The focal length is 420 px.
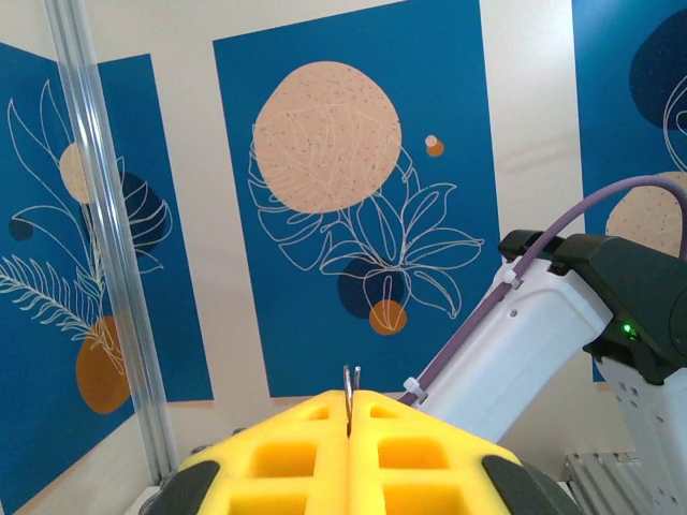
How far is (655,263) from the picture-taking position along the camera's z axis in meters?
0.251

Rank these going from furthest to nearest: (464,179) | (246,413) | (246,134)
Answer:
(246,413), (246,134), (464,179)

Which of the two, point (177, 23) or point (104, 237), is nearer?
point (177, 23)

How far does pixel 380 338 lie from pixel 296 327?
146 mm

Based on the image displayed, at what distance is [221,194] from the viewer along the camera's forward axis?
0.719m

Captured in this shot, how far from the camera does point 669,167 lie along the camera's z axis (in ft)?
1.976

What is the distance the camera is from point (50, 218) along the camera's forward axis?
0.639m

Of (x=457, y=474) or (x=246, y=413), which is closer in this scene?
(x=457, y=474)

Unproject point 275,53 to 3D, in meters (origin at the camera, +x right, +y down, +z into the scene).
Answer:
(-0.109, -0.324, 0.667)

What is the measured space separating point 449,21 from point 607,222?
1.249 ft

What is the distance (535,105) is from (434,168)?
17.0 cm

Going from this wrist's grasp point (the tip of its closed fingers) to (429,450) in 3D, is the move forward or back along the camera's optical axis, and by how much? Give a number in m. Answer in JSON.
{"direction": "back", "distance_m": 0.023}

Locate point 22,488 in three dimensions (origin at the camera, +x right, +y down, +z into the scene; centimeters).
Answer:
(-42.4, 30.5, 55.1)

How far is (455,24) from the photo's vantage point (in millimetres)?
619

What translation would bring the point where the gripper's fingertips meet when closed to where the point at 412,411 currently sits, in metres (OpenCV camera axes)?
(0.011, -0.005, -0.013)

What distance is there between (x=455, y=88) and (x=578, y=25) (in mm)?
185

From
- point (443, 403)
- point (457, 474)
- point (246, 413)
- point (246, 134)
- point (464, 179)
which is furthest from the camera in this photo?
point (246, 413)

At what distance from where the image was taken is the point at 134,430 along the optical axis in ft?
2.518

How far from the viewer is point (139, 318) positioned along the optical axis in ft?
2.526

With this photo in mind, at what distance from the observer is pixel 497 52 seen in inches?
24.24

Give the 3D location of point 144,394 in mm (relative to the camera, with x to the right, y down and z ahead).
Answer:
(-371, 255, 778)

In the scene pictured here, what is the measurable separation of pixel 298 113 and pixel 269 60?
0.095 metres

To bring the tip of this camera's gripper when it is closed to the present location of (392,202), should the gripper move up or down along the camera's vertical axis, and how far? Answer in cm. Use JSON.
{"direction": "up", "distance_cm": 12.2}

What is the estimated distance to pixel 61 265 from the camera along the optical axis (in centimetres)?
65.0

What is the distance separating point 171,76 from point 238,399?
577 mm

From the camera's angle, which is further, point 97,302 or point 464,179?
point 97,302

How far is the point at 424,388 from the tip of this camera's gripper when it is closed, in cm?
20.5
